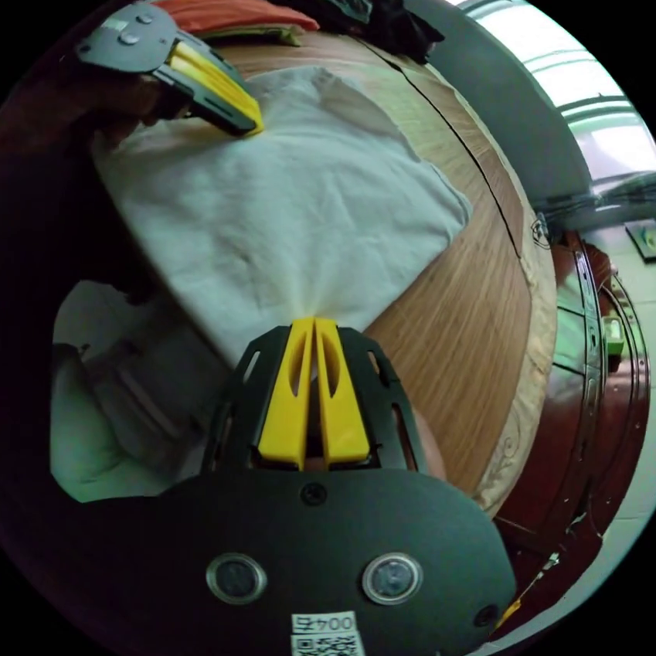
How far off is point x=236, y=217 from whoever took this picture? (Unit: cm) The depth is 13.8 centimeters.
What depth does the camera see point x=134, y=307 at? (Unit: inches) Around 19.9 inches.
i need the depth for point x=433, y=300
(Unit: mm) I'd say 265 millimeters.
